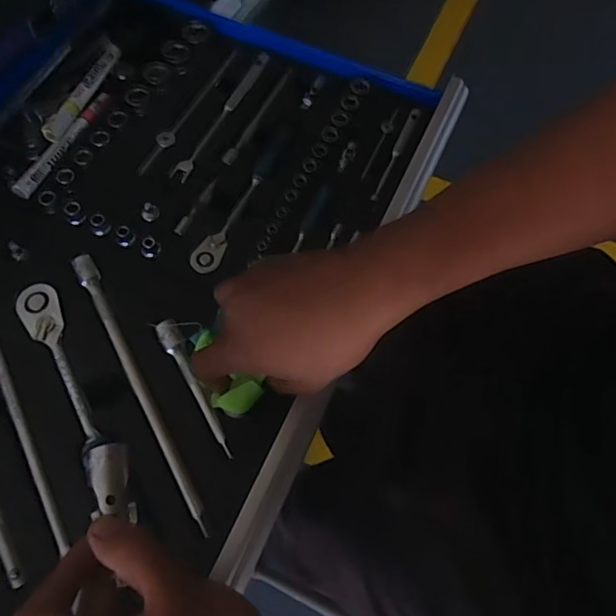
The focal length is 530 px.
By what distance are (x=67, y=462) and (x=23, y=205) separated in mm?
226

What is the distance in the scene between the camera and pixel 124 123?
504 millimetres

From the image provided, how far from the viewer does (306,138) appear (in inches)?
19.92

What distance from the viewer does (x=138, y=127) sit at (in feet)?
1.652

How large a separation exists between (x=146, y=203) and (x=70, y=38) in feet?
0.647

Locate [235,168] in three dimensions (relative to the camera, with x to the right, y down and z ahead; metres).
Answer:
(-0.068, -0.131, 0.500)

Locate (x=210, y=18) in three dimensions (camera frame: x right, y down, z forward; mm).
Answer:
(-104, -310, 568)

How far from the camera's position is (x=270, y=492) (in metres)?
0.338

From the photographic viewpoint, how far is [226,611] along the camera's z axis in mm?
258

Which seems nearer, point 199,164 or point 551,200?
point 551,200

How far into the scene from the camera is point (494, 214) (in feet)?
0.980

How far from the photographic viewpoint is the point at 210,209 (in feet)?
1.567

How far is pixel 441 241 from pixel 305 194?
0.195 metres

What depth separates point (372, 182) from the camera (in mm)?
493

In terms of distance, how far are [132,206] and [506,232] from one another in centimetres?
31.9

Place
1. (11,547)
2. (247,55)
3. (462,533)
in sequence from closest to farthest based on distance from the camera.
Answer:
1. (11,547)
2. (462,533)
3. (247,55)

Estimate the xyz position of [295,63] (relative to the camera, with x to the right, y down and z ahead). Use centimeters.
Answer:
(-1.4, -25.8, 55.9)

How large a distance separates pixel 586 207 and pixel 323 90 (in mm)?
335

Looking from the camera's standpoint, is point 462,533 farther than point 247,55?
No

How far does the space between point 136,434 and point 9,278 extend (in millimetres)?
170

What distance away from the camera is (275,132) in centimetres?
51.8

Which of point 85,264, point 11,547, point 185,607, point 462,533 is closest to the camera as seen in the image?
point 185,607
